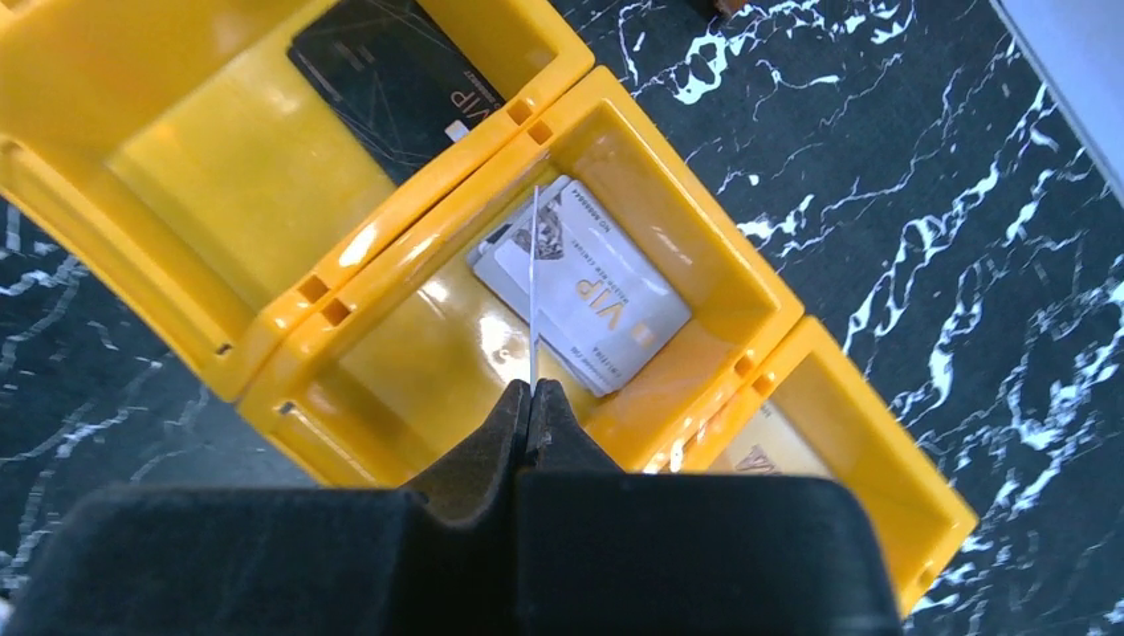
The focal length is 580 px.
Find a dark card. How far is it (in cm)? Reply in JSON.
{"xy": [391, 86], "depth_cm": 25.0}
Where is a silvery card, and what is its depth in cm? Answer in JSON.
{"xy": [597, 298], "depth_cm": 26.3}
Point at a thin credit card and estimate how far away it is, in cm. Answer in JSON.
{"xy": [534, 285], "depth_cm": 25.5}
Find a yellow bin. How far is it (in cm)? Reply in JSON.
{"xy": [438, 252], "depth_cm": 19.4}
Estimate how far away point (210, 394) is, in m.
0.240
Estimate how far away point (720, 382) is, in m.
0.208
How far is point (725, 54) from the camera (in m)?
0.296
